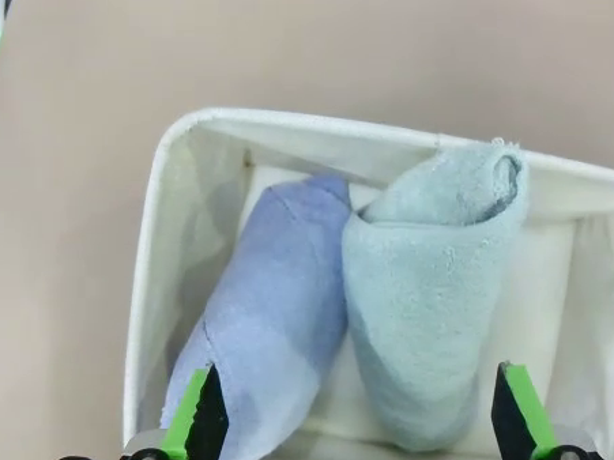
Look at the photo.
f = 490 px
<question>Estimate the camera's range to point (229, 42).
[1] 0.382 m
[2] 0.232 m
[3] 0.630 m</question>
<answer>1</answer>
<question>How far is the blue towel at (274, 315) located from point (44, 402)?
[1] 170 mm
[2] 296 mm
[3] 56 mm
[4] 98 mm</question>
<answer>2</answer>
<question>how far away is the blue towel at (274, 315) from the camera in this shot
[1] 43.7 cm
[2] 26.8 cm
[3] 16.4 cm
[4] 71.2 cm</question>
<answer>2</answer>
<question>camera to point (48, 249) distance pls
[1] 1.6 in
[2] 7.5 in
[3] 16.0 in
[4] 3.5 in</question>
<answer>3</answer>
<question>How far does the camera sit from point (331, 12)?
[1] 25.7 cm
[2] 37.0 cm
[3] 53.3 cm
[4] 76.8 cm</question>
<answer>2</answer>
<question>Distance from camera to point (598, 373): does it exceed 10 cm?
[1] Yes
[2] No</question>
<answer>1</answer>
